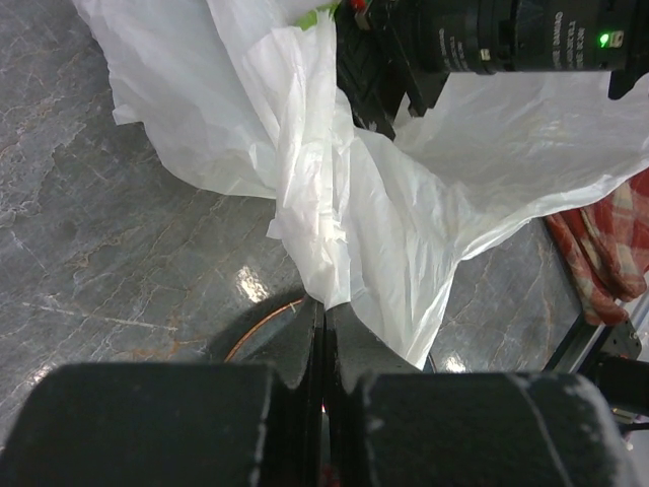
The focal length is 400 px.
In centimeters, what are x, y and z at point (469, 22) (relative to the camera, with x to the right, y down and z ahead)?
(7.1, -11.4, 20.2)

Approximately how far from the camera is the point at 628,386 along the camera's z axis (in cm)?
46.1

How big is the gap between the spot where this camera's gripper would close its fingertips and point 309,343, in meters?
0.06

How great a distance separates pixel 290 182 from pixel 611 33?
158 mm

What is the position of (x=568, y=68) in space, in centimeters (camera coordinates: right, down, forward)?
(11.6, -8.6, 19.1)

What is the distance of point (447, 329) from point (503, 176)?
198 mm

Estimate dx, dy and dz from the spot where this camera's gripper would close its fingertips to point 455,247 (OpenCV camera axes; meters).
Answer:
(0.067, -0.017, 0.058)

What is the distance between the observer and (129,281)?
27.0 cm

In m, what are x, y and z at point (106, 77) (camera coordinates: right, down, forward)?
(-0.155, -0.116, 0.272)

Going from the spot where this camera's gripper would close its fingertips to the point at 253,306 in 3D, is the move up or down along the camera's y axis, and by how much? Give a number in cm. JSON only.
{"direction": "down", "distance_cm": 3.0}

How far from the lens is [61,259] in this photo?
0.829 ft

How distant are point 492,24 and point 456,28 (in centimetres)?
1.8

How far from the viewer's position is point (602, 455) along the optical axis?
29 mm

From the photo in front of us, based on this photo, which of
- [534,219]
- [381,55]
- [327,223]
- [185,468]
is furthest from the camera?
[534,219]

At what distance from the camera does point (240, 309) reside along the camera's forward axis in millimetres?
304

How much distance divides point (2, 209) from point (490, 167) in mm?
309

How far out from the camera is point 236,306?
303 mm

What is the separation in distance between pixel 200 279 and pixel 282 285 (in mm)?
65

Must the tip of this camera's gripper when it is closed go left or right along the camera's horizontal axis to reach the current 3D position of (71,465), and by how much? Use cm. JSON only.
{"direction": "left", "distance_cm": 1.7}

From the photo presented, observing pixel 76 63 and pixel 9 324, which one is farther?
pixel 76 63

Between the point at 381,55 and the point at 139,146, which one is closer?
the point at 381,55

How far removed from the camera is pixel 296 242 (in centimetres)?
12.1

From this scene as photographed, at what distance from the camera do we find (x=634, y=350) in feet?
1.77

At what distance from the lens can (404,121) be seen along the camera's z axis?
0.31 metres

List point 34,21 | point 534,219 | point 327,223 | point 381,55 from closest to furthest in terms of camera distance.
point 327,223
point 381,55
point 34,21
point 534,219

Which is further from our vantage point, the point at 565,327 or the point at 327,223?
the point at 565,327

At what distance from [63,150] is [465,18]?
257mm
